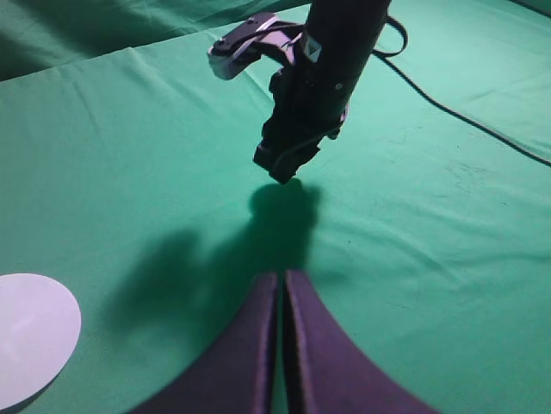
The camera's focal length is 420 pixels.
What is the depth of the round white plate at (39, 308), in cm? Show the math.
Real size ~ 10.2 cm
Edges: (40, 275), (40, 390)
Apparent size = 390 - 275 = 115 px
Depth = focal length * real size / apparent size = 420 * 10.2 / 115 = 37.3 cm
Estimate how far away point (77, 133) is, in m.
0.526
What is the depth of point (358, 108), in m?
0.569
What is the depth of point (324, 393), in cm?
6.5
